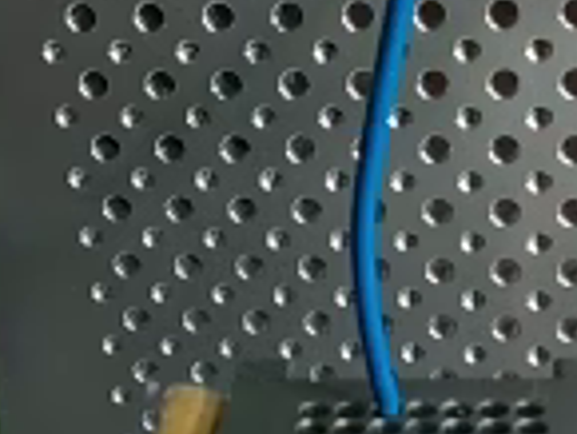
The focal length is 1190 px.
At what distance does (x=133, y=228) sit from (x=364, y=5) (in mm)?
102

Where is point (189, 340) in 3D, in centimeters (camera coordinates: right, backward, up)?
(-3.2, -39.0, -4.0)

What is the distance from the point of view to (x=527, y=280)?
0.357m

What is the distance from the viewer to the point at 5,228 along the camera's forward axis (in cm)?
38.6

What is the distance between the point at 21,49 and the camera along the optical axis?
357 mm

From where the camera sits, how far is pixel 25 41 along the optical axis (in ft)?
1.167

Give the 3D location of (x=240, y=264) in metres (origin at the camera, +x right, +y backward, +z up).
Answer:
(-0.015, -0.376, -0.015)

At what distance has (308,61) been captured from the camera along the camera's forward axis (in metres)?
0.340

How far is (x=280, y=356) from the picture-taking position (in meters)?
0.388

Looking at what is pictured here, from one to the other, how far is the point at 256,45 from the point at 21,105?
0.242 feet

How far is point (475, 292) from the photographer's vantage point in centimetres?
36.7

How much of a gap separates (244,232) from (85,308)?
0.062 metres

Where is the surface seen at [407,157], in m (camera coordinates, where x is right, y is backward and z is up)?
(0.035, -0.346, 0.017)

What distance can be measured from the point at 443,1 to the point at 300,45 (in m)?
0.042

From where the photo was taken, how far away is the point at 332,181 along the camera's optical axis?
1.173 ft

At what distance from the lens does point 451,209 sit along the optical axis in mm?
355
